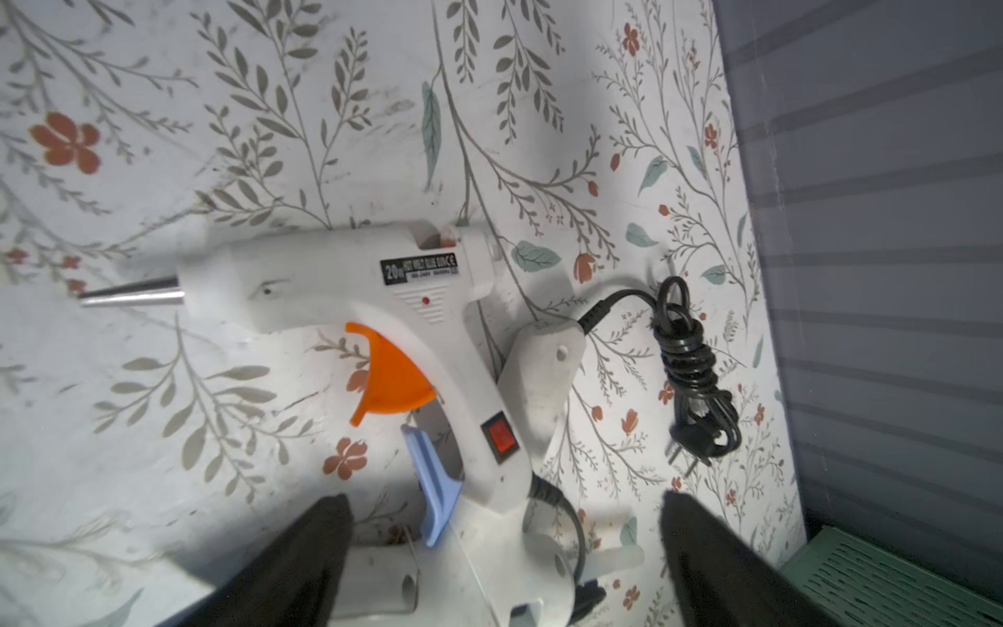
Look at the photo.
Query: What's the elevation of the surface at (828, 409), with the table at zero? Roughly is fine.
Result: It's 17mm up.
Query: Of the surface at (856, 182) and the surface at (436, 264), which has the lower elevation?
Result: It's the surface at (436, 264).
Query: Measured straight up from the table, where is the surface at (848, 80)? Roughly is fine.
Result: Its height is 52mm.
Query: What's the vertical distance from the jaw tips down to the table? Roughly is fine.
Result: I'd estimate 77mm.
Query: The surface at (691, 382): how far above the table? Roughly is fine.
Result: Its height is 21mm.
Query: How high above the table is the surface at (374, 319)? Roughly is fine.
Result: Its height is 24mm.
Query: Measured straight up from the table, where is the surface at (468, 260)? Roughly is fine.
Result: It's 16mm up.
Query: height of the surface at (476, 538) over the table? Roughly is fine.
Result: Its height is 40mm.
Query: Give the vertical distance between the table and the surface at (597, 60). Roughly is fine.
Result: Its height is 0mm.
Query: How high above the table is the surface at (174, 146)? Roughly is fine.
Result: It's 0mm up.
